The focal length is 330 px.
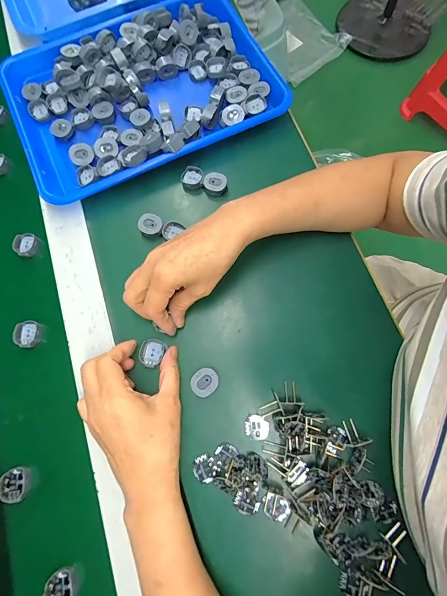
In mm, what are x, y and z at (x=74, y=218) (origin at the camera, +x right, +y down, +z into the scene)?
(-182, -99, 400)

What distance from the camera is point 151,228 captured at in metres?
0.381

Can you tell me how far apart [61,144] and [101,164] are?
0.075 meters

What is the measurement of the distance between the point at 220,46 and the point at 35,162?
0.284 meters

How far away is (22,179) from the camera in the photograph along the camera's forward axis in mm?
433

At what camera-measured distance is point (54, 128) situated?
40.7 cm

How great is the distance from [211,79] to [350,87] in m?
1.114

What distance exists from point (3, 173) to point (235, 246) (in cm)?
34.2

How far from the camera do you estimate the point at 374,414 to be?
0.343 metres

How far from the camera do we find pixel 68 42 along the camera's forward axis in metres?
0.431

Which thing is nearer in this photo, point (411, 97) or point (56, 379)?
point (56, 379)

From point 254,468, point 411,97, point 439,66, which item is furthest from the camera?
point 411,97

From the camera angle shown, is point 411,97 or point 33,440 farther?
point 411,97

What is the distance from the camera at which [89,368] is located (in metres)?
0.327

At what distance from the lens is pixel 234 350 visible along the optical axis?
36.6 cm

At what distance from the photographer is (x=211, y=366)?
0.362 meters

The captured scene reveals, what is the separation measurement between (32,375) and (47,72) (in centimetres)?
40.8

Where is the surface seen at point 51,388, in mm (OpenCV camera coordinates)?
(-194, 100, 388)

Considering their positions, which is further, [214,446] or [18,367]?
[18,367]

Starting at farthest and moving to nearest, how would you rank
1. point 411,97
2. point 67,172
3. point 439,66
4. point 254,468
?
point 411,97 > point 439,66 > point 67,172 > point 254,468

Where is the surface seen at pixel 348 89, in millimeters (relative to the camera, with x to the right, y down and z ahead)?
(500, -835, 1249)

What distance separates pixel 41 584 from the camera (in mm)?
333

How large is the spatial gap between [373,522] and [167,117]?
0.487 m
